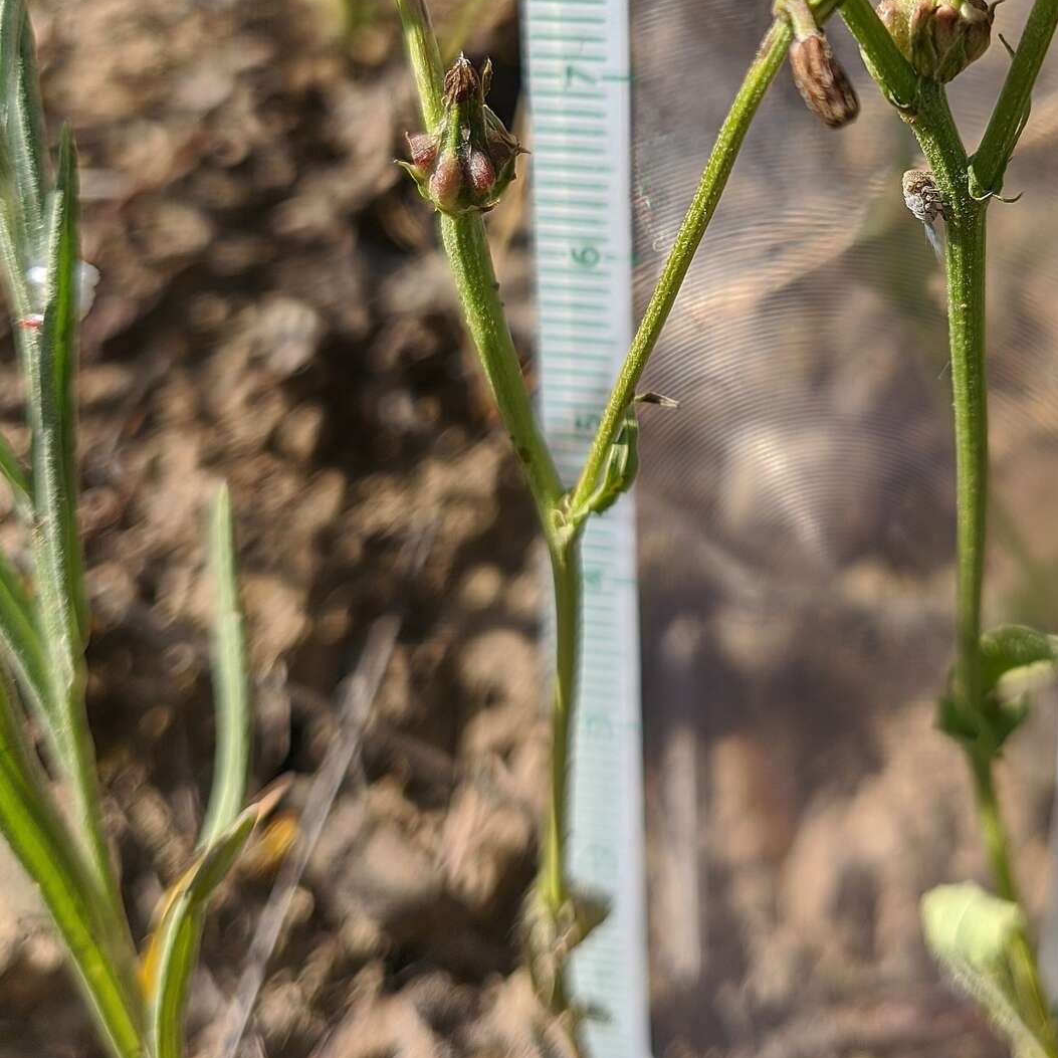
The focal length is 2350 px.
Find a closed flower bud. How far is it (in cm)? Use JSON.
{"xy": [941, 2], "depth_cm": 11.9}
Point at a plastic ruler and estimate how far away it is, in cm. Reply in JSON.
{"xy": [596, 331], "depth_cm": 17.0}
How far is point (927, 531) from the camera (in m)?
0.182
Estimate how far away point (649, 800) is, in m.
0.186
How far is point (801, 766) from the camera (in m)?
0.192
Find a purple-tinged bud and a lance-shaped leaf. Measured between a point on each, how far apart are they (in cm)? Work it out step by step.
Purple-tinged bud: at (464, 148), depth: about 12.4 cm
Lance-shaped leaf: at (58, 436), depth: about 13.7 cm
Offset across the image: about 3.0 cm
Depth offset = 13.7 - 12.4 = 1.3 cm
Distance = sqrt(offset across the image^2 + depth offset^2) = sqrt(3.0^2 + 1.3^2) = 3.3 cm
